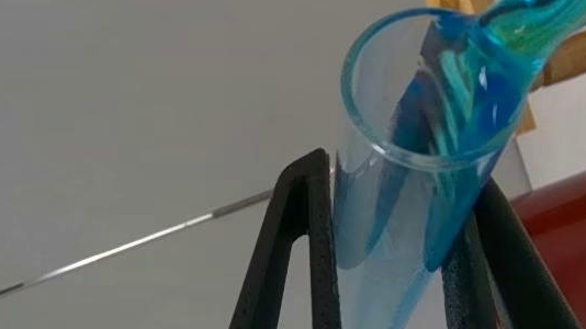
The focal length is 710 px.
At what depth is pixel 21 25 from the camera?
1.378ft

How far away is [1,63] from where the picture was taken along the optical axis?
16.51 inches

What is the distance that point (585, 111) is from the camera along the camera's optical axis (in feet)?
1.156

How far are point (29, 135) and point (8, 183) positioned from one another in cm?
3.1

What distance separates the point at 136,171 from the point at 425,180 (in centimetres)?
35.7

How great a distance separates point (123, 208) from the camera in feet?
1.418

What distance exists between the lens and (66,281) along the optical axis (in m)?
0.430

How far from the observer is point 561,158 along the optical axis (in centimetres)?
39.9

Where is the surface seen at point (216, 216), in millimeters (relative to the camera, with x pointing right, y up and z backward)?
(-46, -33, -438)

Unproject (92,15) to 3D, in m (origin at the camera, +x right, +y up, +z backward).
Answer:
(-0.116, 0.086, -0.424)

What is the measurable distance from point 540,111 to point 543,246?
0.184 m

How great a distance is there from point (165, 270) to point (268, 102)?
12.1 centimetres

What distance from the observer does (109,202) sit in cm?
43.1

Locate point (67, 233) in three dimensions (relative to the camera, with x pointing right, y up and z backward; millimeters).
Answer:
(-135, -42, -429)

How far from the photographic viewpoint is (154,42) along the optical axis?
16.91 inches

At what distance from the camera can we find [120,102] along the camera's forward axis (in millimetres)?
429
